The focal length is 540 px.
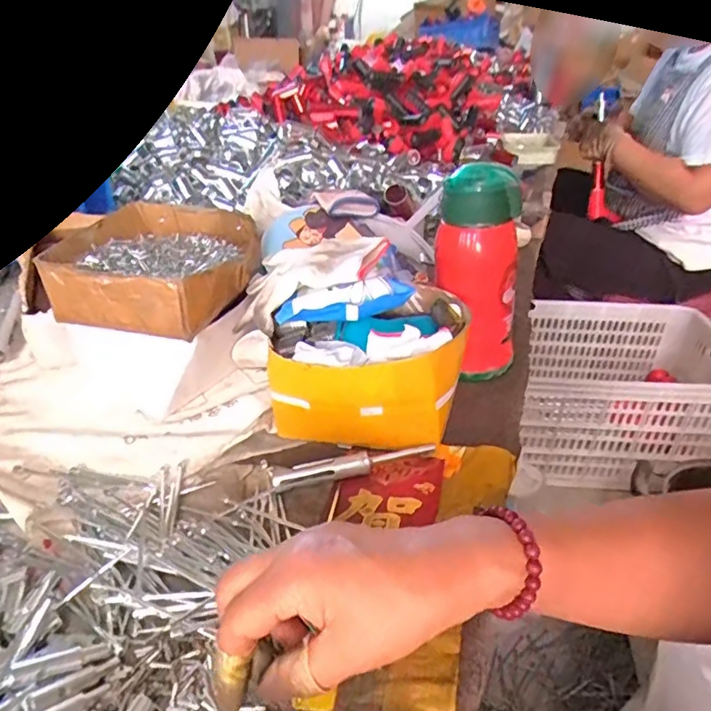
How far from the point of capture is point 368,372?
1.388 feet

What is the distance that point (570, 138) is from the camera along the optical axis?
47.98 inches

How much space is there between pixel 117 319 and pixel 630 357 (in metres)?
1.335

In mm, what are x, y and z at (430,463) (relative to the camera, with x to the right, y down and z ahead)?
(63, 91, 452)

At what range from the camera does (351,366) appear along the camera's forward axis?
1.412ft

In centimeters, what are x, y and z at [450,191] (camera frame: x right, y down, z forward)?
(8.7, -15.0, 49.0)

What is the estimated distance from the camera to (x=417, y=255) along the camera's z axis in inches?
26.59

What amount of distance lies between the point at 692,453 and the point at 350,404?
3.493 feet

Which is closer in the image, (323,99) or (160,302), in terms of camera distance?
(160,302)

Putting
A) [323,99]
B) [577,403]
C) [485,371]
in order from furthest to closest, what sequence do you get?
[323,99], [577,403], [485,371]

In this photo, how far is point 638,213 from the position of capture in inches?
49.67

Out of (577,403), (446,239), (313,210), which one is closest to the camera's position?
(446,239)

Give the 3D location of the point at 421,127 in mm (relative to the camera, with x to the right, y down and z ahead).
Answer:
(150, -522, 1225)

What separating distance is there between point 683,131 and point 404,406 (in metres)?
0.953

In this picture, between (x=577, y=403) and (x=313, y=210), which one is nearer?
(x=313, y=210)

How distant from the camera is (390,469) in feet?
1.472

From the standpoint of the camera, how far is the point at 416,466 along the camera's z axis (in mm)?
453

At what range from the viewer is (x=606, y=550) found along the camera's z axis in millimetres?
315

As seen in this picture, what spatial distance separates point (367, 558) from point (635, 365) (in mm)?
1390

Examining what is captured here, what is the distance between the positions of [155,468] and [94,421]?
0.360ft

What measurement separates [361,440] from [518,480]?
1.969 ft

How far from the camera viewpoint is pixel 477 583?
274mm

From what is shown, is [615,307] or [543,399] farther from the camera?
[615,307]
